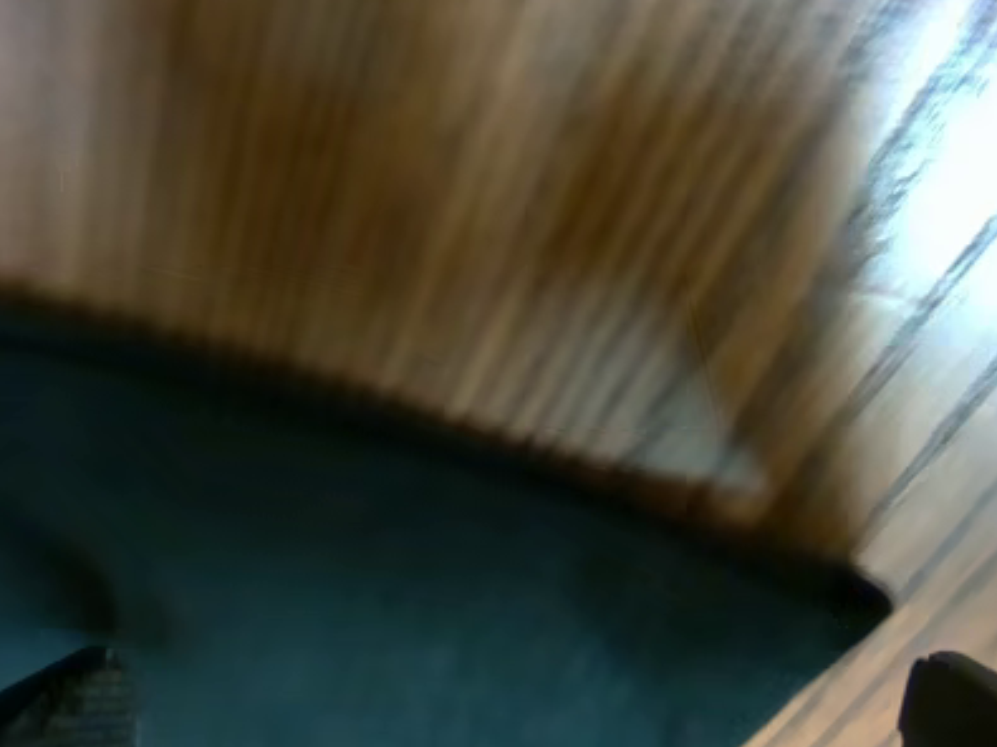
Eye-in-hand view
the dark fabric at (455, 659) observed depth ... 4.5 inches
the dark fabric lateral position vs fingertips ... 0.3 inches left
